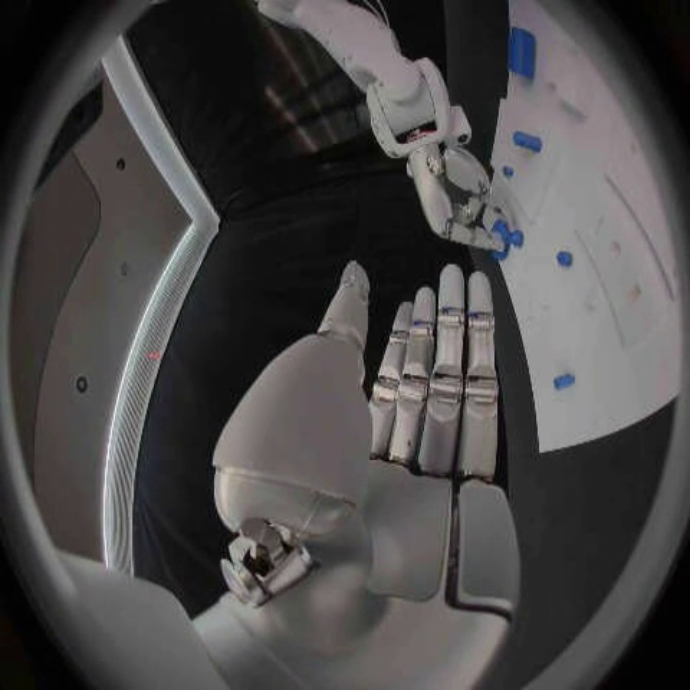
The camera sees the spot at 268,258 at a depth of 107.0 centimetres.
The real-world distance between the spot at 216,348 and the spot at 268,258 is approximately 51.1 centimetres.
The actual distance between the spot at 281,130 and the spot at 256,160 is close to 28.9 centimetres.
